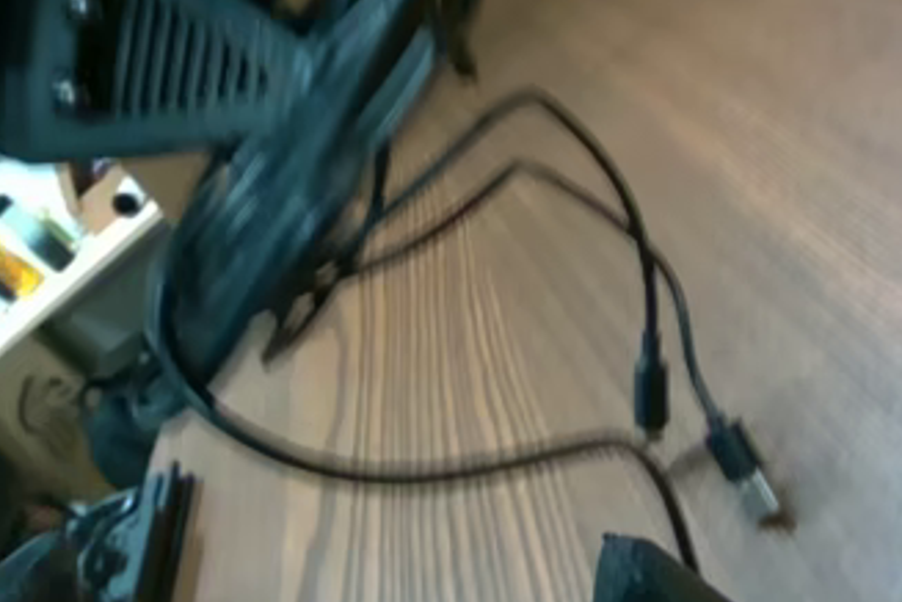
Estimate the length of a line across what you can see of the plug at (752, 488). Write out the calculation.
Physical size ≈ 3.7 cm
Edges: (720, 425), (770, 524)
Apparent size = √((770 − 720)² + (524 − 425)²) = 111 px
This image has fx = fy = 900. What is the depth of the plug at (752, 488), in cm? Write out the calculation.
Depth = focal length × physical size ÷ apparent size = 900 × 3.7 ÷ 111 = 30.0 cm
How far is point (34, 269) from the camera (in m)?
2.372
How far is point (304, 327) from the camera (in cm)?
63.3
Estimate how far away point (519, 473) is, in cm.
36.2
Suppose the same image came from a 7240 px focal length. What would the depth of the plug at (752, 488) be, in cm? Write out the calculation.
Depth = focal length × physical size ÷ apparent size = 7240 × 3.7 ÷ 111 = 241.3 cm
